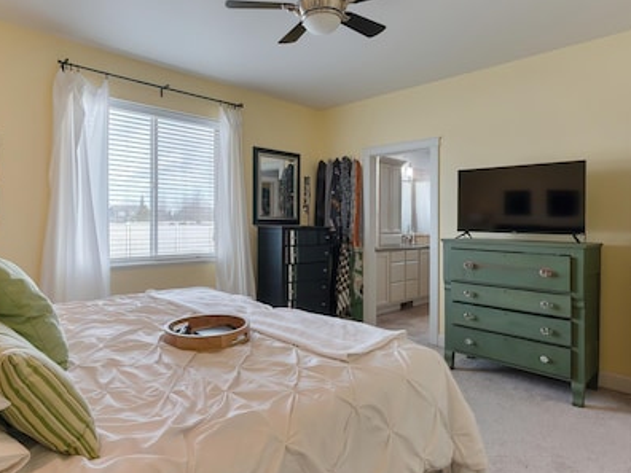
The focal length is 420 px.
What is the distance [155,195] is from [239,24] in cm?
171

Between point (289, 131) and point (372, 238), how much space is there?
1.58 metres

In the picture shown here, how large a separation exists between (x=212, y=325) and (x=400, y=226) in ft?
16.9

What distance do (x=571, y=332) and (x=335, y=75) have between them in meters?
2.86

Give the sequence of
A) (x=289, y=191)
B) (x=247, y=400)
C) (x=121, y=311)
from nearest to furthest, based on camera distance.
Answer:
1. (x=247, y=400)
2. (x=121, y=311)
3. (x=289, y=191)

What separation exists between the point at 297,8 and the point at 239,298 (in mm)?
1728

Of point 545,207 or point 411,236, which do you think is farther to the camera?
point 411,236

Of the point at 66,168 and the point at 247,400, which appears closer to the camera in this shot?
the point at 247,400

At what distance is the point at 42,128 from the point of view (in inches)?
121

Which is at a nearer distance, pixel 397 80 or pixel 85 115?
pixel 85 115

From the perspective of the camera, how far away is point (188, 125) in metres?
4.04

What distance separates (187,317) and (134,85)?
8.29 ft

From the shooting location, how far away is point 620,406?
10.1 feet

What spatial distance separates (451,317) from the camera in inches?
145

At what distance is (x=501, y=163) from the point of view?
3917 millimetres

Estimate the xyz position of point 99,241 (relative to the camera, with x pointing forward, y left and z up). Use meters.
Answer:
(3.30, 1.75, -0.03)

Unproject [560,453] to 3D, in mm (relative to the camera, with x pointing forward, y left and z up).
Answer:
(2423, -1294, -1154)

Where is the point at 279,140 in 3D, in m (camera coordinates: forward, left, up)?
(4.82, 0.43, 1.11)

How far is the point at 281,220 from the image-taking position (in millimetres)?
4823

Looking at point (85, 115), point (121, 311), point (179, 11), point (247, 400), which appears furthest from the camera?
point (85, 115)

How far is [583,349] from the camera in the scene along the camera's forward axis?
308 centimetres

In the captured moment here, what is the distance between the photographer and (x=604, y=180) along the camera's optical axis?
3378mm

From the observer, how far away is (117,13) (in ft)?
9.00
